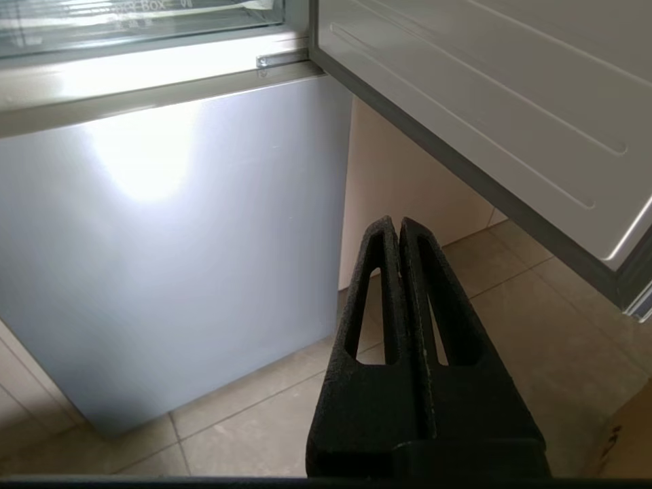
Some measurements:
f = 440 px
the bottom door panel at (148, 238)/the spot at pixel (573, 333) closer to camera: The bottom door panel at (148, 238)
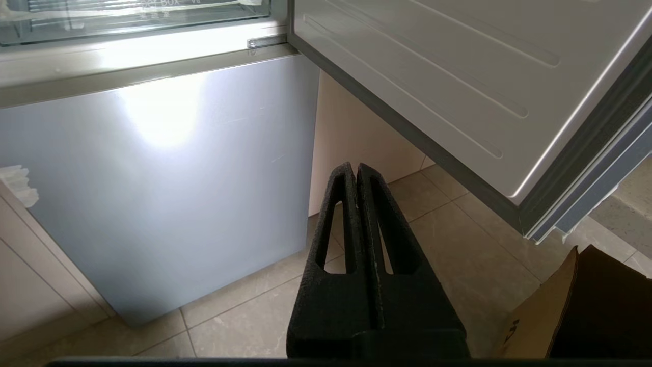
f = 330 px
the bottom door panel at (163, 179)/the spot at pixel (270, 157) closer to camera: The bottom door panel at (163, 179)
